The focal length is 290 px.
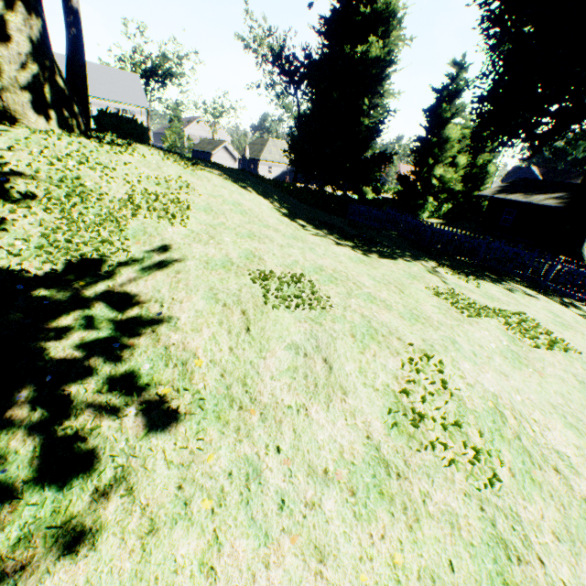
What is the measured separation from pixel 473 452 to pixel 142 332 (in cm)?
457

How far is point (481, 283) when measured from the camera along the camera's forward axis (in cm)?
940

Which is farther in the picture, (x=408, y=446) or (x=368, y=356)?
(x=368, y=356)

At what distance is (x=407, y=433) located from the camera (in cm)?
362

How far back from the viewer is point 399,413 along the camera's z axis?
3.78 meters

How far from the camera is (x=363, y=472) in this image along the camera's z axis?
326cm

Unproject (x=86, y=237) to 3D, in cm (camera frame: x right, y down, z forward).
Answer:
(-375, -101, 532)

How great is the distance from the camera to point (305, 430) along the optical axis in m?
3.41

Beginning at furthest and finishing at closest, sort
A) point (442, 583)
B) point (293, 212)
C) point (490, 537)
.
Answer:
point (293, 212) → point (490, 537) → point (442, 583)

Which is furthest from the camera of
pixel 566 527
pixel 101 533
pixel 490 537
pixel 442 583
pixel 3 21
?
pixel 3 21

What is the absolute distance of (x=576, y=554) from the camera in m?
3.36

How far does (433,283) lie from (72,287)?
7.78 m

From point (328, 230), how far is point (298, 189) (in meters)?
21.9

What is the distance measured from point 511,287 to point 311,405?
9.91m

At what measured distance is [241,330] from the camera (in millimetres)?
4254

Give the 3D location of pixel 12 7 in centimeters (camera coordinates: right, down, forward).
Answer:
(-673, -684, 703)

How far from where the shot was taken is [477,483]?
11.4 ft

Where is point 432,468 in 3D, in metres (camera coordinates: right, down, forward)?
(1.63, 2.05, 3.43)

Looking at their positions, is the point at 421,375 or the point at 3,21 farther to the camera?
the point at 3,21

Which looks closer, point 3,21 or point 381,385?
point 381,385

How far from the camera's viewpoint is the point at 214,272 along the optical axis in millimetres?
5215

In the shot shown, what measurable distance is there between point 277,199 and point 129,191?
654cm

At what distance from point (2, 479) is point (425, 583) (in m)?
4.00
